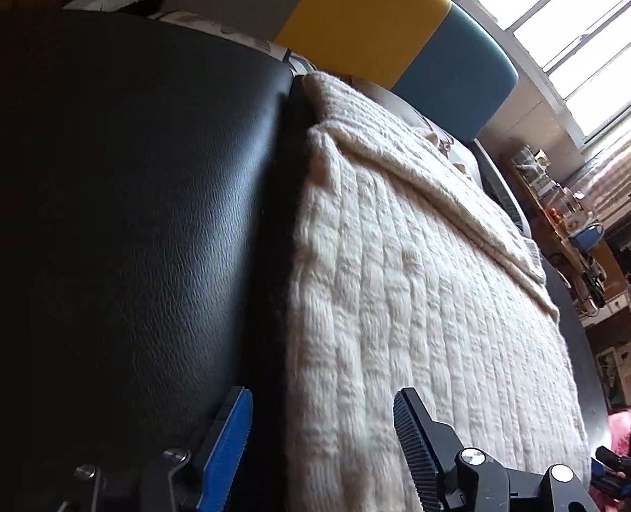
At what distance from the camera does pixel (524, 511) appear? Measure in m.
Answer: Roughly 0.051 m.
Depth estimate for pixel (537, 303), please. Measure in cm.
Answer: 38.0 cm from the camera.
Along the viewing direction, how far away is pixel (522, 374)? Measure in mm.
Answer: It's roughly 232 mm from the lens.
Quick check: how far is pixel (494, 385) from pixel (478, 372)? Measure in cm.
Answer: Best guess: 2.4 cm.
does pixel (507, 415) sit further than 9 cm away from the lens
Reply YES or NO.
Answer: YES
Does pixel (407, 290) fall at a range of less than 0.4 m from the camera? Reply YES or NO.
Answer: YES
